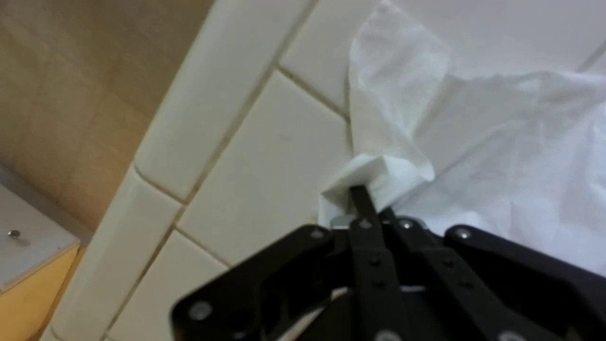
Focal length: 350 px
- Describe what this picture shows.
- A black robotic gripper is pinching a thin, crumpled white cloth or paper on a white tiled counter, with a brown floor visible off to the side.
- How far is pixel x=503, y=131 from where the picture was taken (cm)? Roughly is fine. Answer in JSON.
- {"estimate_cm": 15}
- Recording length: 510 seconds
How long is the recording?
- The recording is 510 seconds long.
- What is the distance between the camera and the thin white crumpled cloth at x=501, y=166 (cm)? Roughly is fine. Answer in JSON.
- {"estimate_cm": 16}
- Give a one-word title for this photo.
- Grasping
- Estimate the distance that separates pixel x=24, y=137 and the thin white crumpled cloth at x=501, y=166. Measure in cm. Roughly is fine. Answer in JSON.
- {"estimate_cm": 168}
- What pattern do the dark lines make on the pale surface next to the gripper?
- A grid of tiles
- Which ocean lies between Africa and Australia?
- The Indian Ocean lies between Africa and Australia.
